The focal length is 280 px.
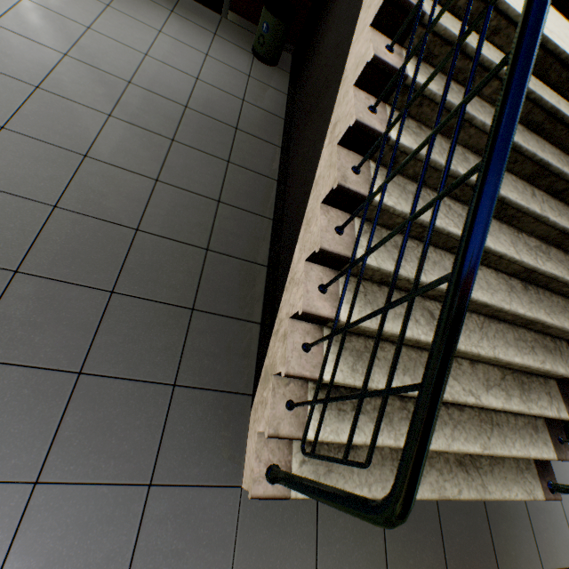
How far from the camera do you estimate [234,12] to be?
3.65 m

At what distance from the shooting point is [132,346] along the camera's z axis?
1.72 m

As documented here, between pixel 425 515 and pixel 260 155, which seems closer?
pixel 425 515

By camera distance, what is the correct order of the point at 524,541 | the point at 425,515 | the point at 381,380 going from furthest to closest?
the point at 524,541
the point at 425,515
the point at 381,380

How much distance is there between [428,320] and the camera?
183cm

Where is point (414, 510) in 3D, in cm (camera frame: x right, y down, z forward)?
(92, 159, 200)

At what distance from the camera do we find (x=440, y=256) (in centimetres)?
187

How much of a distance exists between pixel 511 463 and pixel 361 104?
2.91 m

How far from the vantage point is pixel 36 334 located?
156cm

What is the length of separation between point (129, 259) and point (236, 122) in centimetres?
190

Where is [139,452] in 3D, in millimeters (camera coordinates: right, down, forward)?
(-781, 901, 1529)

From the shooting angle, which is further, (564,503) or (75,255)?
(564,503)

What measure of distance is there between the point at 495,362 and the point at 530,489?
3.71 ft

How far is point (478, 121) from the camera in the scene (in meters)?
1.69

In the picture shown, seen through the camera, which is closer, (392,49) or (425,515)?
(392,49)

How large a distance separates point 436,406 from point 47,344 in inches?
74.3

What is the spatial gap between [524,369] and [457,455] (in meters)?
0.86

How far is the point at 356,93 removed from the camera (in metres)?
1.58

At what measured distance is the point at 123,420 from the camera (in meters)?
1.56

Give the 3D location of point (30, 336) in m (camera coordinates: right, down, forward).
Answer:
(-1.38, 0.28, 1.55)

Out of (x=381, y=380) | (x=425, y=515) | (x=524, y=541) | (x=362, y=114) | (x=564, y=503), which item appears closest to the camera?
(x=362, y=114)

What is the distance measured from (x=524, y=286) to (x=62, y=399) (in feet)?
10.1

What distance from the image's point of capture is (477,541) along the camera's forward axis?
2.09 metres
